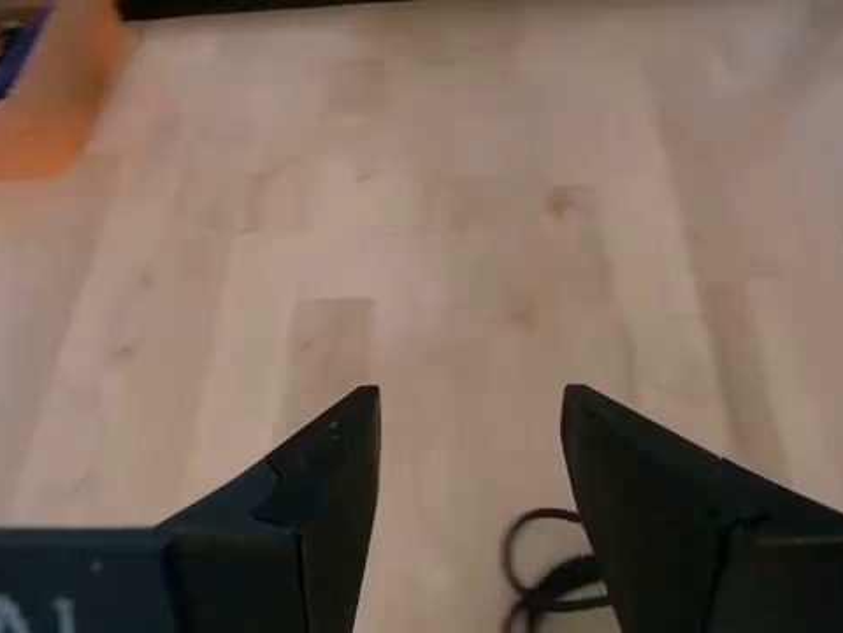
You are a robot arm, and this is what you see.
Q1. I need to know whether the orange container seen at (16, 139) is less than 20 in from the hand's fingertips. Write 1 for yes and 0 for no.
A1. 1

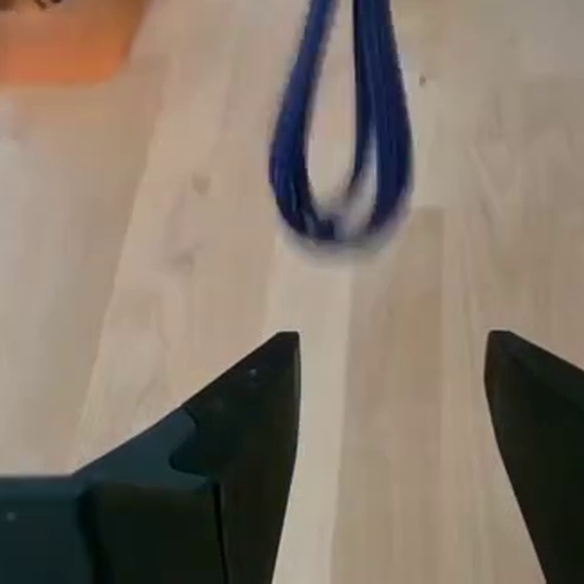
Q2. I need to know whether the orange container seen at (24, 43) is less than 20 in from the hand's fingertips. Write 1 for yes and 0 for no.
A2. 1

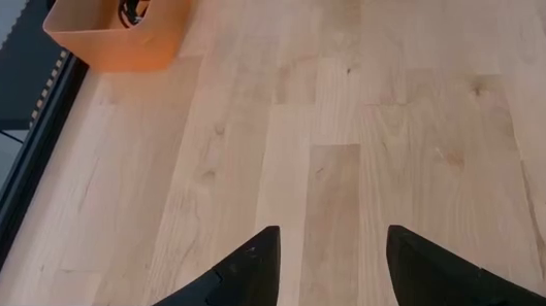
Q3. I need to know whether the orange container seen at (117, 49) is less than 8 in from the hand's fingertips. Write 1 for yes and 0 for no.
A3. 0

